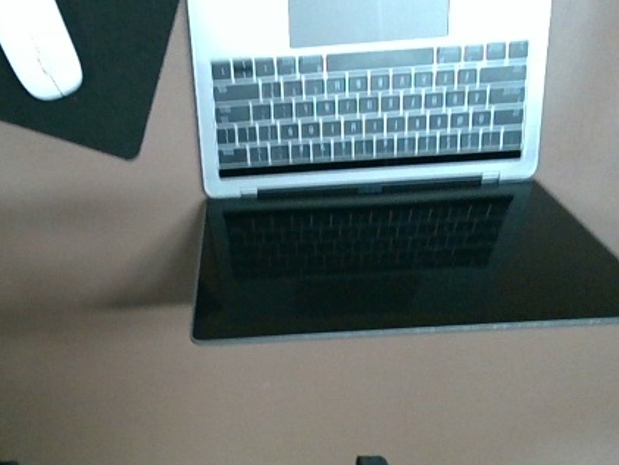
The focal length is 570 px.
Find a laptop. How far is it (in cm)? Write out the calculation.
Location: (371, 62)
Opposite edges: (201, 141), (541, 116)
Apparent size = sqrt((541 - 201)**2 + (141 - 116)**2) = 341 px
True size ~ 30.1 cm
Depth = focal length * true size / apparent size = 570 * 30.1 / 341 = 50.3 cm
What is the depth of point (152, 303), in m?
0.565
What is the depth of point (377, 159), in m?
0.514
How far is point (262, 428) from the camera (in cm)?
60.3
